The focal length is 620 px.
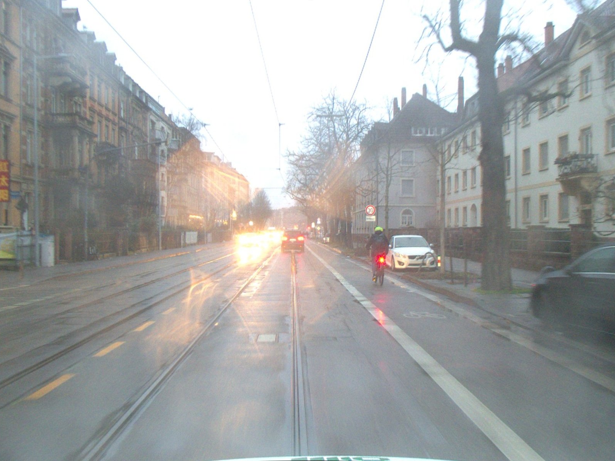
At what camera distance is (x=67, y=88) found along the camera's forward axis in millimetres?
44880

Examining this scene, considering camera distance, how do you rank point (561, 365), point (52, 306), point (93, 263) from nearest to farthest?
point (561, 365)
point (52, 306)
point (93, 263)

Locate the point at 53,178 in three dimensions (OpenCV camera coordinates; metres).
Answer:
(-17.67, -3.47, 43.14)

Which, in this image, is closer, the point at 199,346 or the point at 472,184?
the point at 199,346

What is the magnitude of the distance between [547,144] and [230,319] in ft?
98.6

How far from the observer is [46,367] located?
7.61 metres

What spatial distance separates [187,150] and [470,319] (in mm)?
61560

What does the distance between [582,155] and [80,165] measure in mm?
37294

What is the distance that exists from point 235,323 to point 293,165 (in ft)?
158

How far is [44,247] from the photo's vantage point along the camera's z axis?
89.4ft

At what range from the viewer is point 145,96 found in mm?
71083

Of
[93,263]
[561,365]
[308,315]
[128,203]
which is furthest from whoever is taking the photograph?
[128,203]

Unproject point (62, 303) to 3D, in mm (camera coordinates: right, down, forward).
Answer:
(-5934, 1679, 15029)

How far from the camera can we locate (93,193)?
4664 centimetres

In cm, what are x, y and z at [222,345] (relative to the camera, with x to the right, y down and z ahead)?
(-123, 159, 902)

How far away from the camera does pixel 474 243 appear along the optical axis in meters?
30.7

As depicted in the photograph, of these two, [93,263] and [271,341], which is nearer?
[271,341]

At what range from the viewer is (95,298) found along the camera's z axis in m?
15.8

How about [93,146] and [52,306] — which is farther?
[93,146]

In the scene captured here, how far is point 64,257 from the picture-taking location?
30.7 meters

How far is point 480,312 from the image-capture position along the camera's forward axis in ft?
41.7

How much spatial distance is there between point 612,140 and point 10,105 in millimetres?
33326

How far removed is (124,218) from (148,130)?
1786cm
